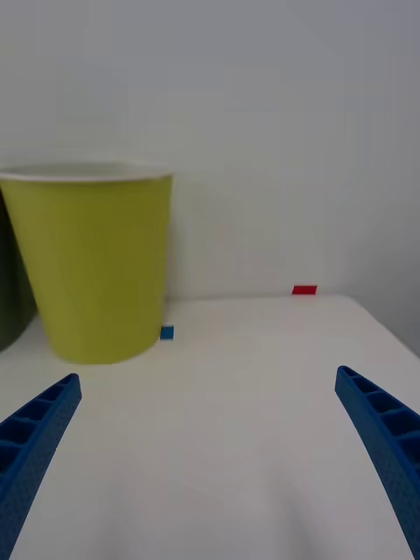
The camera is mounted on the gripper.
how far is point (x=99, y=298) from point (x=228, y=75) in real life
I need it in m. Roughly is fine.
0.35 metres.
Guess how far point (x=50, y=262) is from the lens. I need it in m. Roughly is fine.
0.37 metres.
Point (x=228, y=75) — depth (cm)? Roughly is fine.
47 centimetres.
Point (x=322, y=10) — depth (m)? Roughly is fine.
0.45 metres.
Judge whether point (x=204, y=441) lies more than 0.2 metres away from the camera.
Yes.
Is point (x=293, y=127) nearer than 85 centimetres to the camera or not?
Yes.
